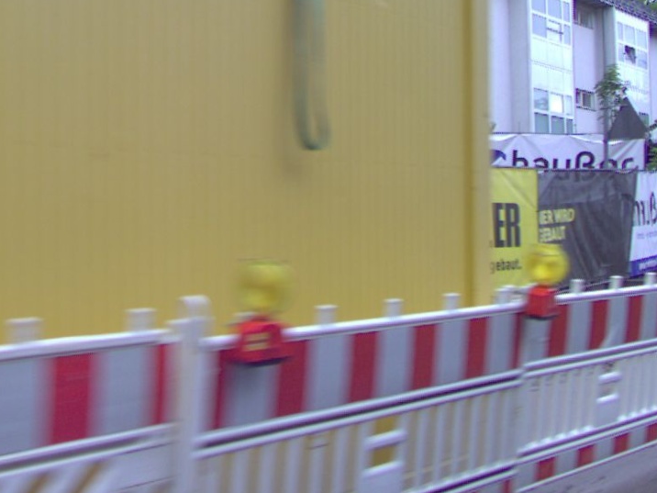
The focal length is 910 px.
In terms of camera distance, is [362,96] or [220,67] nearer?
[220,67]

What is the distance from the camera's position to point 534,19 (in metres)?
28.7

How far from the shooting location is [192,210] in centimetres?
329

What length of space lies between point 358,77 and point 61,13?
1.60 meters

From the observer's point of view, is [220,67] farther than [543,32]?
No

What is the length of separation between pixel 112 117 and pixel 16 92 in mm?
383

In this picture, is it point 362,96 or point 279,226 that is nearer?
point 279,226

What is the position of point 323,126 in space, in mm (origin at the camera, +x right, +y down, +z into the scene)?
(-30, -485, 3890)

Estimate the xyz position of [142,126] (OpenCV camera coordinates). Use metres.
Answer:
(-0.64, -0.40, 3.11)

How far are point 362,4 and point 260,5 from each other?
2.15 feet

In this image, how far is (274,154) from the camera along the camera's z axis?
3666 millimetres

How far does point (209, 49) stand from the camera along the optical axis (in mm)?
3347

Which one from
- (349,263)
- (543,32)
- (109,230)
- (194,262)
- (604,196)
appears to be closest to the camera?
(109,230)

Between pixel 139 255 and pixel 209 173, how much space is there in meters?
0.45

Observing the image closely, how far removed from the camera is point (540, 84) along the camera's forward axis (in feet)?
94.9

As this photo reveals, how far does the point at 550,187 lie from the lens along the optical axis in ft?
46.1

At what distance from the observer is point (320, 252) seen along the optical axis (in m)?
3.88

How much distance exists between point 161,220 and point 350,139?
45.3 inches

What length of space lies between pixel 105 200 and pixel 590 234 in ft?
43.3

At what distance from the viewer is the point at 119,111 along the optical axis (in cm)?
302

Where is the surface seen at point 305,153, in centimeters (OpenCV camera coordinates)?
(-10, -36, 379)

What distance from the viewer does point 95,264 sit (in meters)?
2.93

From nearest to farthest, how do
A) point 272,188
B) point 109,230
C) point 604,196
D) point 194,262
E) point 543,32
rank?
point 109,230 → point 194,262 → point 272,188 → point 604,196 → point 543,32
